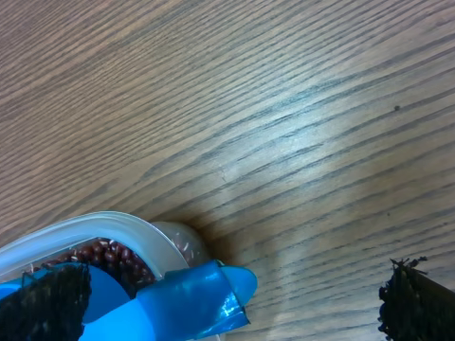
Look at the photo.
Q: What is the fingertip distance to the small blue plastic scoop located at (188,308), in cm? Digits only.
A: 3.2
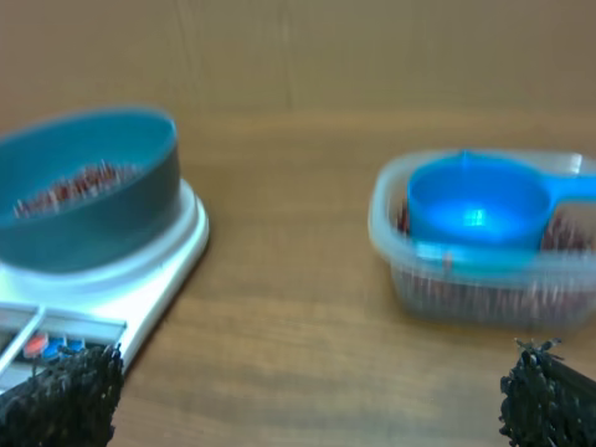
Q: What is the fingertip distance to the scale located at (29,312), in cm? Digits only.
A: 27.7
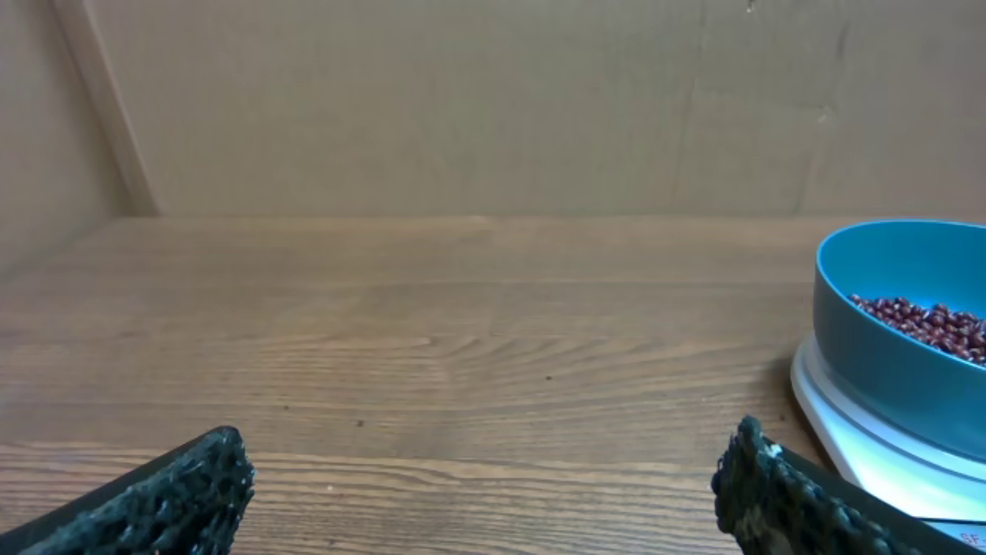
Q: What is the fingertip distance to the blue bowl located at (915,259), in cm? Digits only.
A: 37.1
